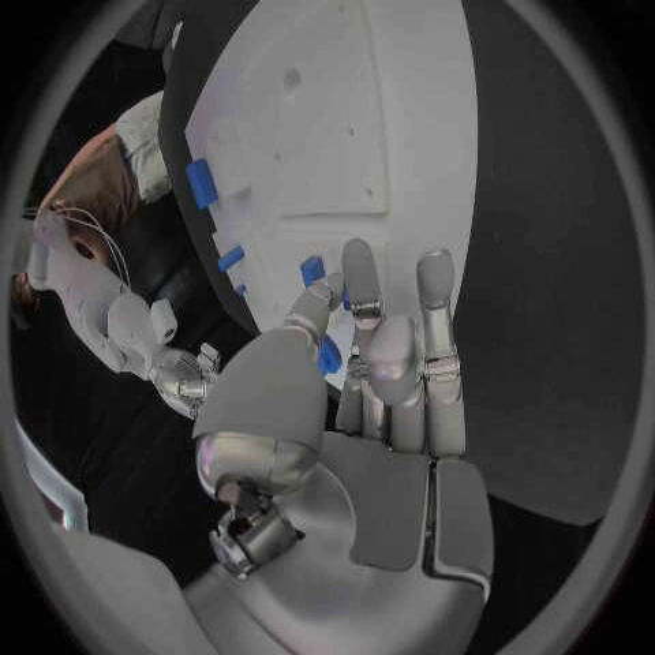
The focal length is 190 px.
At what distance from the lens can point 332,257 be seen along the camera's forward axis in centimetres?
16.2

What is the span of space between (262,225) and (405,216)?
0.164 metres

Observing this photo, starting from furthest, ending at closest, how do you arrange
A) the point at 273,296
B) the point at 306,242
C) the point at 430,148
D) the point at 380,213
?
1. the point at 273,296
2. the point at 306,242
3. the point at 380,213
4. the point at 430,148

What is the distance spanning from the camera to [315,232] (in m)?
0.159

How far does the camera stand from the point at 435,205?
0.303ft

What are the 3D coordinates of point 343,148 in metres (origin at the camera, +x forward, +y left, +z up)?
(0.100, -0.008, 0.094)

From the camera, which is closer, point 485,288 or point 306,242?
point 485,288

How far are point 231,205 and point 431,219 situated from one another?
0.251 metres

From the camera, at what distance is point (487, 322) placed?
0.107 metres

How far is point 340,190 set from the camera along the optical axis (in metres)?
0.120

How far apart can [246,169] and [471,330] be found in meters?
0.247

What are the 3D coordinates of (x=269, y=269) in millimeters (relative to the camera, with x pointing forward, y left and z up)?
(242, 85, 64)

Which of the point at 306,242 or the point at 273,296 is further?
the point at 273,296

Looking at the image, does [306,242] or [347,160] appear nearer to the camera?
[347,160]

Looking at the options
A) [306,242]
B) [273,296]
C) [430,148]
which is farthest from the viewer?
[273,296]

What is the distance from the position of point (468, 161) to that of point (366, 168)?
6.1 cm

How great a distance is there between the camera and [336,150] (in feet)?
0.340

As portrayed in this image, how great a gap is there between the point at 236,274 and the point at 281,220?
196 millimetres

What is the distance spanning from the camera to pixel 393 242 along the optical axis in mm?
122

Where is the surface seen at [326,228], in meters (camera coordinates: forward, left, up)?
(0.149, 0.004, 0.067)

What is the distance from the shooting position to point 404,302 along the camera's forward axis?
0.143m

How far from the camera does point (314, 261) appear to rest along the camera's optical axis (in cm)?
15.4
